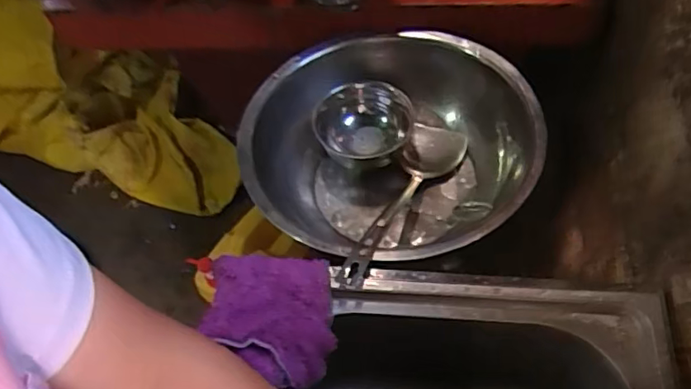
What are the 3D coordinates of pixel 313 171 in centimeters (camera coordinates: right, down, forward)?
(-4.0, -2.9, 78.0)

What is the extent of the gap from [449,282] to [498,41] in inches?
16.76

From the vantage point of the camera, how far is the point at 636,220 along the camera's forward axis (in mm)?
650

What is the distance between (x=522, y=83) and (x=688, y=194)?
0.863ft

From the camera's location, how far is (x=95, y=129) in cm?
162.2

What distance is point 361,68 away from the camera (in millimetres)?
861

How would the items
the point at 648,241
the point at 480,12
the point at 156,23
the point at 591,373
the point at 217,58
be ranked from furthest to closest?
1. the point at 217,58
2. the point at 156,23
3. the point at 480,12
4. the point at 648,241
5. the point at 591,373

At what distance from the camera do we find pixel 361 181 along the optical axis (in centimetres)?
77.6

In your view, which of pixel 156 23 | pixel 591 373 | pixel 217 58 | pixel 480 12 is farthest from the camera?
pixel 217 58

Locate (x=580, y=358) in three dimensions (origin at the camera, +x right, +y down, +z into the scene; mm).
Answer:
(251, 174, 530)

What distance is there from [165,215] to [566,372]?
1265 mm

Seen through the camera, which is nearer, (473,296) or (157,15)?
(473,296)

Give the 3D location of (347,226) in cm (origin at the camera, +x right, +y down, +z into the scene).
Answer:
(0.6, 4.6, 73.7)

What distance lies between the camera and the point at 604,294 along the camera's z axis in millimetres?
526

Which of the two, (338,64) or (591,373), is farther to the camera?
(338,64)

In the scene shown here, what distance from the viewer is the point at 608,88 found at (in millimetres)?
830

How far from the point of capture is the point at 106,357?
0.888 ft

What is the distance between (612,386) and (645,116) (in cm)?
32.7

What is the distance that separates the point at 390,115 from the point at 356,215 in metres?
0.15

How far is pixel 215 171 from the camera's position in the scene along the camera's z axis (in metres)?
1.58

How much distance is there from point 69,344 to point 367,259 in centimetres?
36.0

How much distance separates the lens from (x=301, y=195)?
2.518 ft

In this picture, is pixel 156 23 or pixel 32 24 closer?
pixel 156 23
